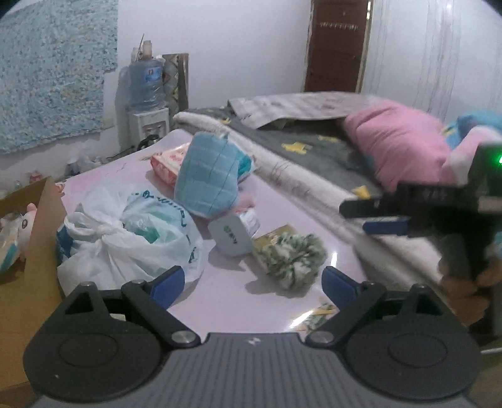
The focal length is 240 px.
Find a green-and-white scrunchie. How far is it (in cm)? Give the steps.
Position in the image: (292, 262)
Opposite edges: (273, 275), (321, 241)
Size in pixels = sqrt((321 - 273)^2 + (275 - 241)^2) = 59 px
Actual size ≈ 7.8 cm
Depth = focal length * actual size / size in pixels = 240 * 7.8 / 59 = 31.7 cm
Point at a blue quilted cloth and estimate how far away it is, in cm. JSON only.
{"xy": [207, 179], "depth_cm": 39.8}
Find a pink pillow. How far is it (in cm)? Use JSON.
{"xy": [395, 144], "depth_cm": 45.1}
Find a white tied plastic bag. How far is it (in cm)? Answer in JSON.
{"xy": [129, 235], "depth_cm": 24.6}
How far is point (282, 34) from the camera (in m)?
1.952
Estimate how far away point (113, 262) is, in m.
0.232
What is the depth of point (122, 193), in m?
0.292
